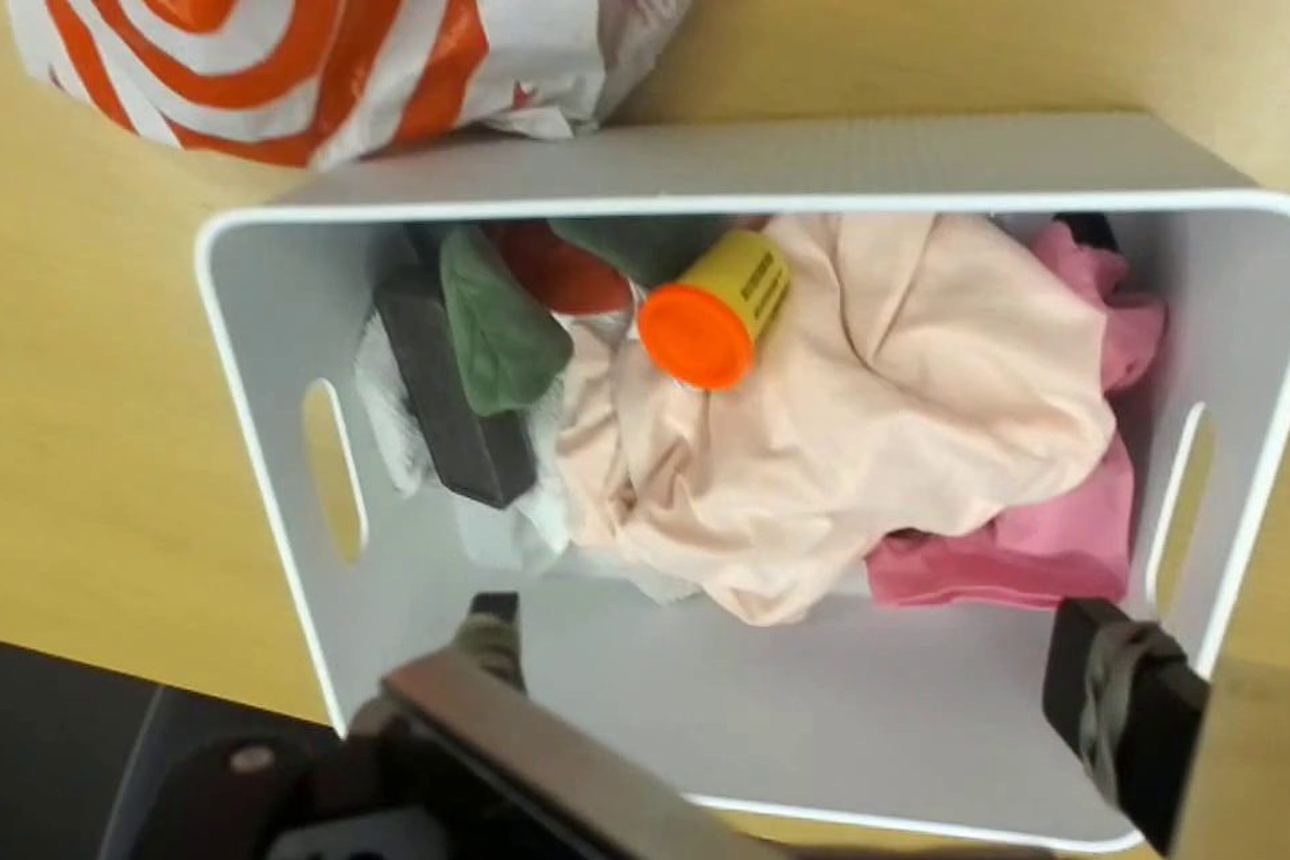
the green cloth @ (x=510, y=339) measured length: 67 mm.
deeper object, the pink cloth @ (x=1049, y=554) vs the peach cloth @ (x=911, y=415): The pink cloth.
